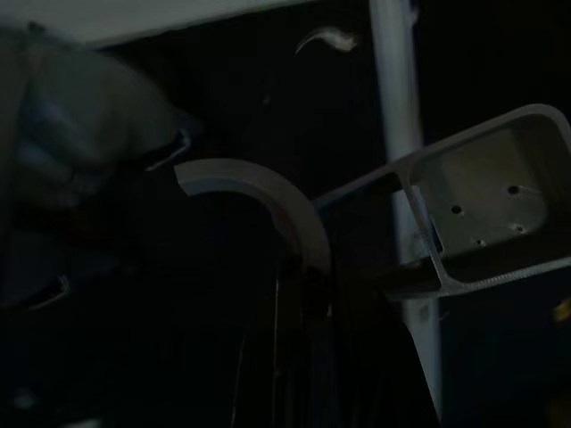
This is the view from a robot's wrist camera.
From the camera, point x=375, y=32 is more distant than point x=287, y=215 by 36.1 cm.
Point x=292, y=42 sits 47.0 cm from the camera.
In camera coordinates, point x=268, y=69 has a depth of 47.6 cm.
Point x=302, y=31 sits 46.7 cm from the camera.
